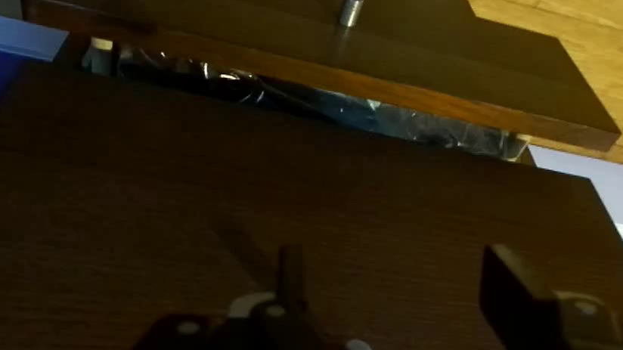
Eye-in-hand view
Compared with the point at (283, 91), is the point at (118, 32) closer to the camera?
yep
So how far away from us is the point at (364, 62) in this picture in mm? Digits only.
326
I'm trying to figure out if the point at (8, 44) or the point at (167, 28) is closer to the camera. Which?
point at (167, 28)
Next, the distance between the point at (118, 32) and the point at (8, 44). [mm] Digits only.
851
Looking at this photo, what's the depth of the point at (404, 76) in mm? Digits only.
325
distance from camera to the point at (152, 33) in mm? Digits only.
296
